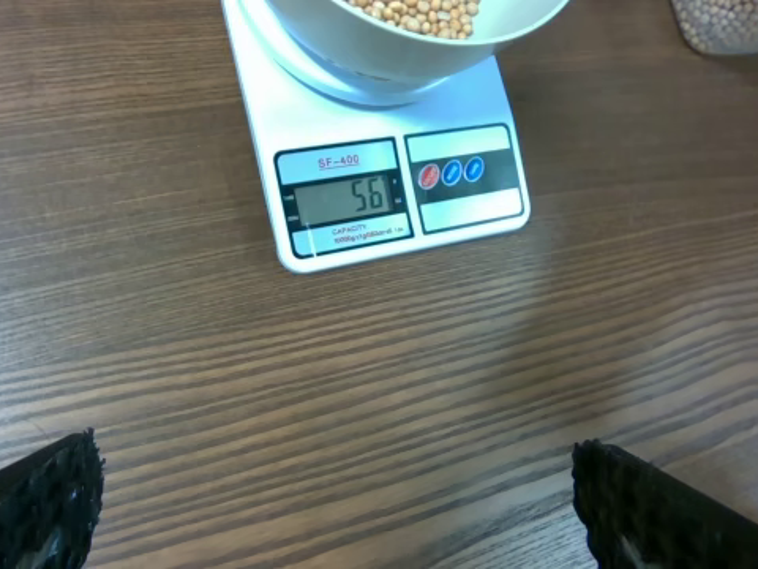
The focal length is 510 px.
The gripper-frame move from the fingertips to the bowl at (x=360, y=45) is 5 mm to the right, 68 mm up and 161 mm forward.
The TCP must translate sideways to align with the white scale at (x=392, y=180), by 23 mm to the right.
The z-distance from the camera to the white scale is 276 mm.
